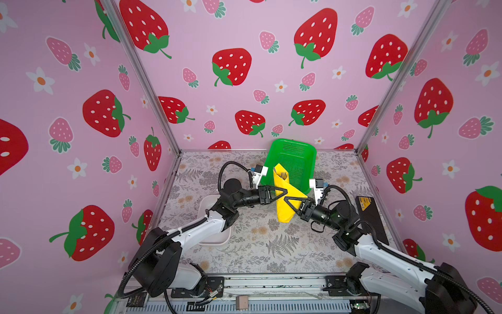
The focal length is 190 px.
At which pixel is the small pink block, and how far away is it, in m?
(241, 302), 0.701 m
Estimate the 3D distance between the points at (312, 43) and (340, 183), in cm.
71.6
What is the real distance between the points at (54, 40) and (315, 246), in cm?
112.4
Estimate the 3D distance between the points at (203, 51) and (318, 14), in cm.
49.4
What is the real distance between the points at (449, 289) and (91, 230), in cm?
102.1
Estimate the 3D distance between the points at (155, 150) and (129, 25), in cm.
54.7
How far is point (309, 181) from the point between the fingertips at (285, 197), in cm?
10.2
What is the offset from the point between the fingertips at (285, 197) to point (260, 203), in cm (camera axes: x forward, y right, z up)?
-5.1, -8.9, -1.1
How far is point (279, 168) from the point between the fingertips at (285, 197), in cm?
11.0
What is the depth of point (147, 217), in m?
0.94
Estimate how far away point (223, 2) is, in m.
0.72
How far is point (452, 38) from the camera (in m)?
0.68
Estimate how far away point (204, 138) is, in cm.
120.9
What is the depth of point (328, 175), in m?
1.12
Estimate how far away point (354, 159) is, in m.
1.21
